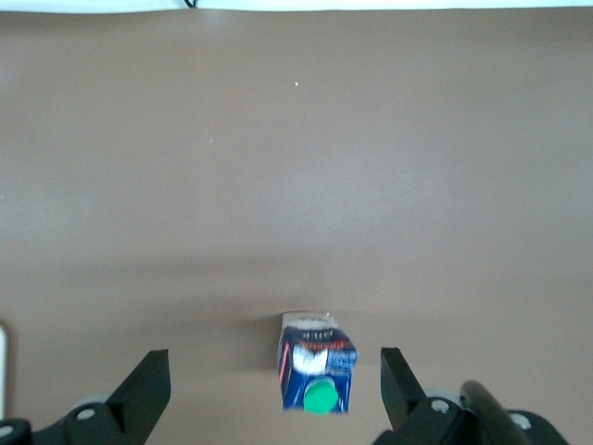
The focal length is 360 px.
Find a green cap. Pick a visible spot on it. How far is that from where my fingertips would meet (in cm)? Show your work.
Where the fingertips would meet: at (275, 354), depth ≈ 16.4 cm
Green cap: at (320, 400), depth ≈ 34.9 cm
Forward = object depth - fingertip depth = 34.9 - 16.4 = 18.5 cm
Right of the fingertips ≈ 3.2 cm
Down from the fingertips ≈ 11.3 cm
Distance = √(forward² + right² + down²) = √(18.5² + 3.2² + 11.3²) = 21.9 cm
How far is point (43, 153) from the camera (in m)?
0.534
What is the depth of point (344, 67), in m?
0.545
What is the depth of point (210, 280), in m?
0.537
